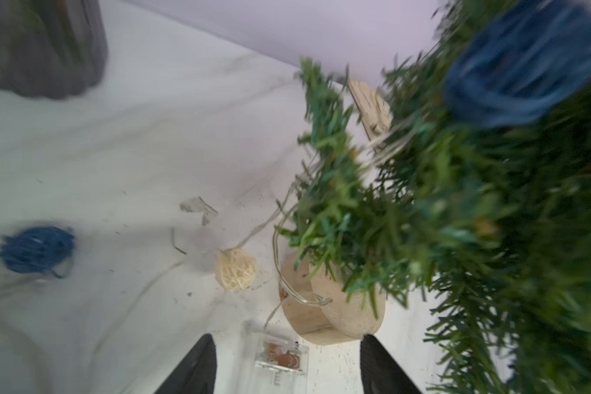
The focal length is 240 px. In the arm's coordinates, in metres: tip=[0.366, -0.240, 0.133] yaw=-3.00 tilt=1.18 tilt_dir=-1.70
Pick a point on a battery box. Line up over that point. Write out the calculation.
Battery box: pixel (280, 366)
Going straight down, the gripper lands at: (207, 372)
Offset right in the image ≈ 0.056 m
Offset up in the image ≈ 0.005 m
Image right, in the arm's axes = (cos(yaw), sin(yaw)) = (cos(-3.00), sin(-3.00)) = (-0.990, -0.141)
Image up, in the arm's axes = (-sin(yaw), cos(yaw)) = (0.141, -0.990)
Move = offset right × image right + offset up × image up = 0.056 × (-0.990, -0.141) + 0.005 × (0.141, -0.990) = (-0.055, -0.013) m
Target = tip + move = (0.366, -0.240) + (-0.055, -0.013) = (0.311, -0.253) m
Distance to move = √((-0.055)² + (-0.013)²) = 0.057 m
Already lined up (within 0.02 m)? 0.057 ≥ 0.02, so no
